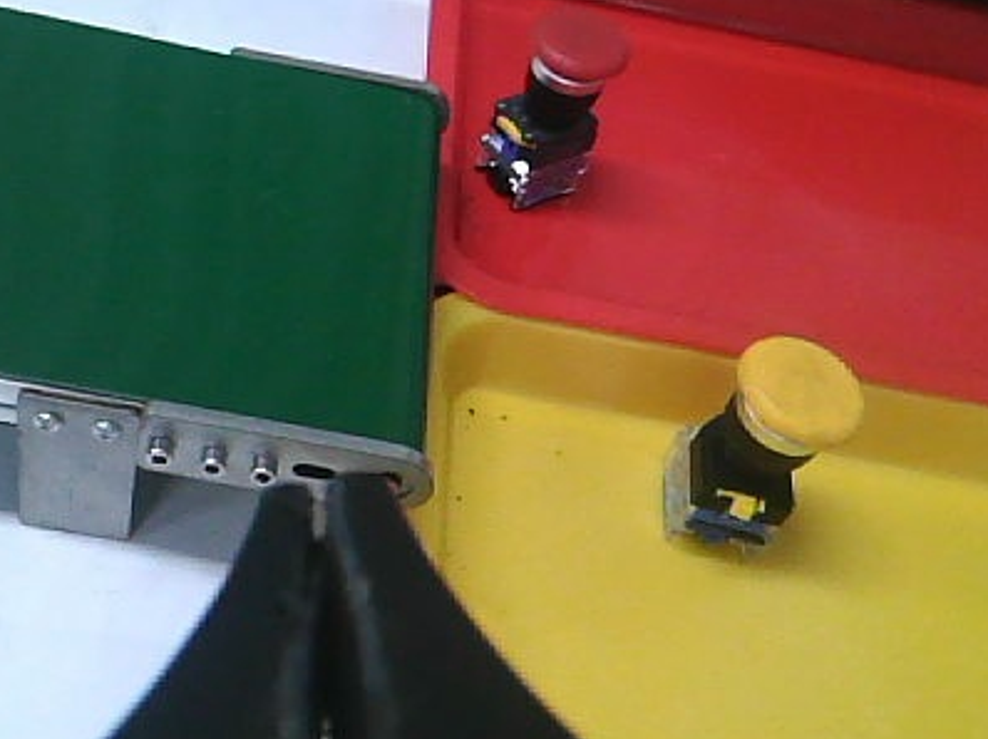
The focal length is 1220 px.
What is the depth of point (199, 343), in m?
0.344
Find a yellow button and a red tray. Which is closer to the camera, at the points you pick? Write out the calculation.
Yellow button: at (800, 395), depth ≈ 35.7 cm
Red tray: at (865, 167), depth ≈ 55.2 cm
Compare the depths: 35.7 < 55.2
Closer: yellow button
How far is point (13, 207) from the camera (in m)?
0.366
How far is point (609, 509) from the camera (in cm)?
41.0
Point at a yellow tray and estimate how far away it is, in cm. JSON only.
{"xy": [887, 688], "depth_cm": 38.2}
